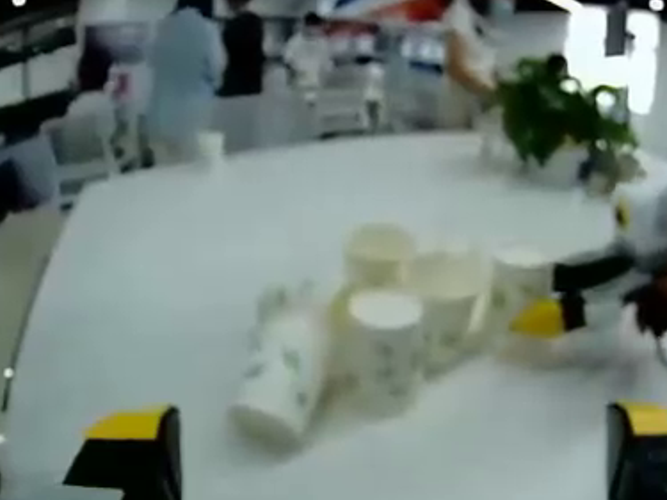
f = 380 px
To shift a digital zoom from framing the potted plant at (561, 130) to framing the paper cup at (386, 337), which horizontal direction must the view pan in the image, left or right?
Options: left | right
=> left
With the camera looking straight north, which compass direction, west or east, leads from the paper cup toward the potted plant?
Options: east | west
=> east
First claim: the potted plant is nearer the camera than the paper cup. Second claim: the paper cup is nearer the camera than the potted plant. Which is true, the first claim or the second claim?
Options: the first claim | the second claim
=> the second claim
